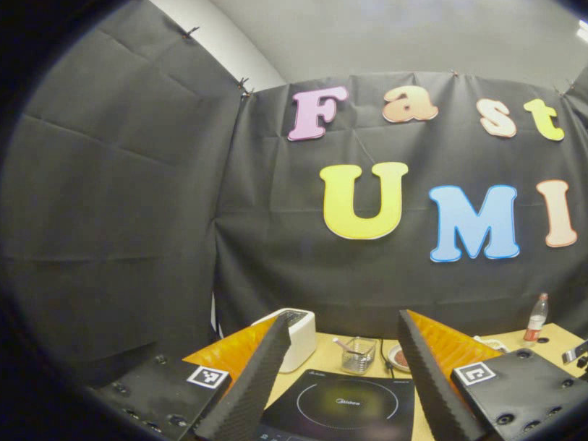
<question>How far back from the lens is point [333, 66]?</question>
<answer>198.2 cm</answer>
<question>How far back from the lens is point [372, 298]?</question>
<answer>81.6 cm</answer>
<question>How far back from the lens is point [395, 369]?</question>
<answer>53.3 cm</answer>
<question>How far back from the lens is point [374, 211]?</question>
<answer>86.2 cm</answer>
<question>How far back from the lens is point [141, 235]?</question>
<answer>73.0 cm</answer>
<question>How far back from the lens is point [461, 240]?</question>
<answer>69.6 cm</answer>
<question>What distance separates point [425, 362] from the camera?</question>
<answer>7.5 cm</answer>
